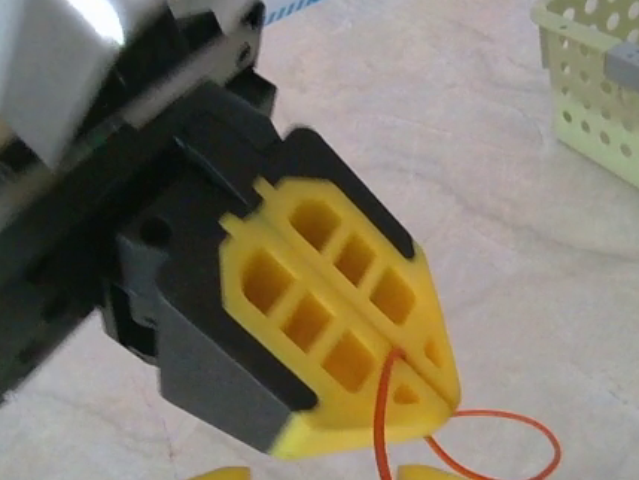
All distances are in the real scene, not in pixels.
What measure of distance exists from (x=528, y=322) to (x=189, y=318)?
0.207 m

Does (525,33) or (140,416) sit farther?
(525,33)

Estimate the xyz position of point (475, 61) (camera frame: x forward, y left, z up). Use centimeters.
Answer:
(44.8, -11.7, 13.3)

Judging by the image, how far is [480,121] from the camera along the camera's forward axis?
393 millimetres

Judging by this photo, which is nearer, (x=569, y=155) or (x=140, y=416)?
(x=140, y=416)

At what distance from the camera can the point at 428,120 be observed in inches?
16.14

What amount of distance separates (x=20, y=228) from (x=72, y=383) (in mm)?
252

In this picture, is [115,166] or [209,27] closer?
[115,166]

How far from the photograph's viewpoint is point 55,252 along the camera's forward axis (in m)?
0.102

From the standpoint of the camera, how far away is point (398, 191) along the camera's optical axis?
36.4cm

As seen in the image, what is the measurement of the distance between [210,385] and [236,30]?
0.082 meters

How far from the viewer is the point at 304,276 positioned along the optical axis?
11.5cm

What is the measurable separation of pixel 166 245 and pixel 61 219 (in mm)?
19

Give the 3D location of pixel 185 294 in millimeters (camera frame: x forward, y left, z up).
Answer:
(103, 24, -10)

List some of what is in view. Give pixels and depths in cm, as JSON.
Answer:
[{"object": "white housing", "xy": [69, 6], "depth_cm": 6.9}]

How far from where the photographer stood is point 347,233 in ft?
0.409

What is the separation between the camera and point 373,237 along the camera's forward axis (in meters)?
0.128

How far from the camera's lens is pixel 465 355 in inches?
10.47
